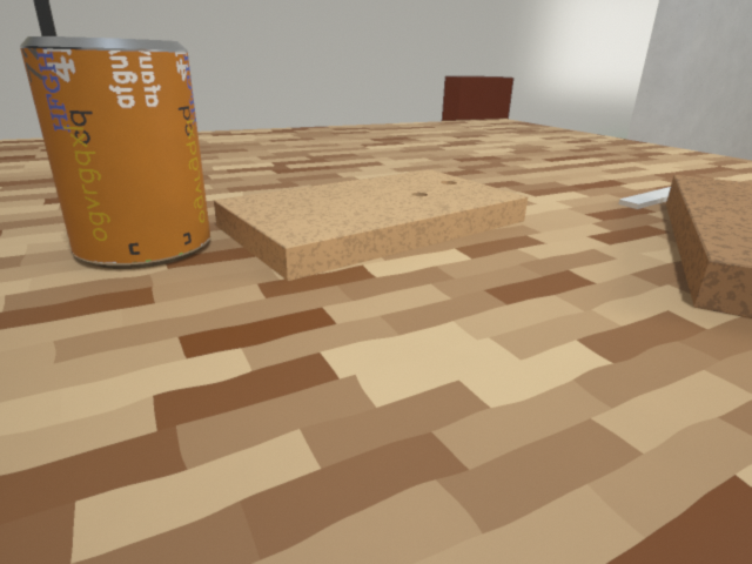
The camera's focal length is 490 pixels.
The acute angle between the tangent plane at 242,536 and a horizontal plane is 0°.
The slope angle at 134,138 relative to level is 90°.
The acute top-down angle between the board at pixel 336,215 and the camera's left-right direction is 36°.
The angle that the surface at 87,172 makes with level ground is 90°.
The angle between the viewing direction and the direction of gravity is 65°.
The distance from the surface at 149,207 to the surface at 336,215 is 10 centimetres.
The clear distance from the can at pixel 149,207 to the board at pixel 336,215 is 1 centimetre.
